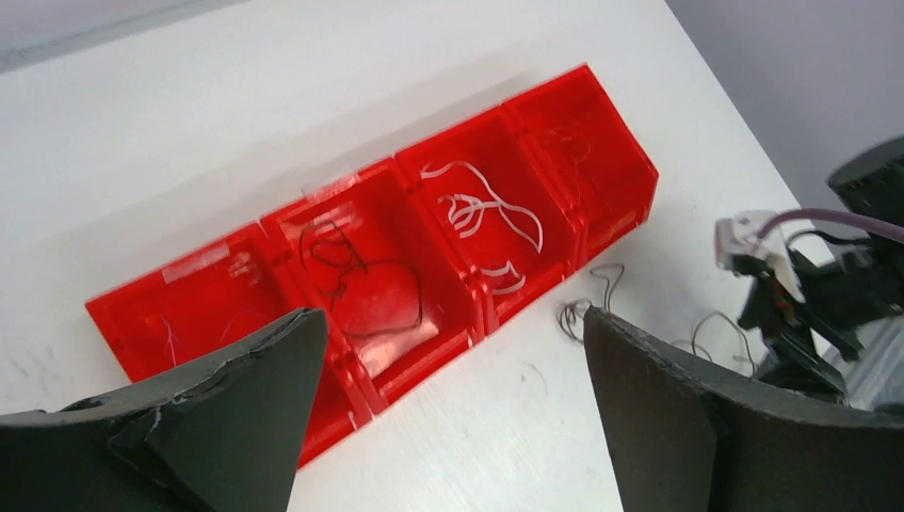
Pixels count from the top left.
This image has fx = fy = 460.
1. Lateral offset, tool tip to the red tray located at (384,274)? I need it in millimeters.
left: 69
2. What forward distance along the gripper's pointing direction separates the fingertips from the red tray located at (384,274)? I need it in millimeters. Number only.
193
